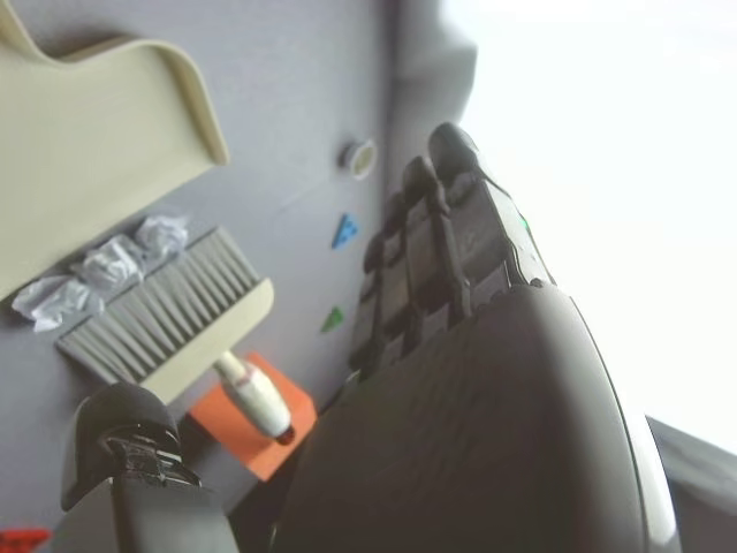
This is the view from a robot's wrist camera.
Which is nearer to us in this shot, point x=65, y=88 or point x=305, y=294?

point x=65, y=88

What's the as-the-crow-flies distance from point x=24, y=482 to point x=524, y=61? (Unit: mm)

540

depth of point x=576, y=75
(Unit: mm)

324

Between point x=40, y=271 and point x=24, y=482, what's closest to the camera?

point x=40, y=271

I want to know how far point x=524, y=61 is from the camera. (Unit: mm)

339

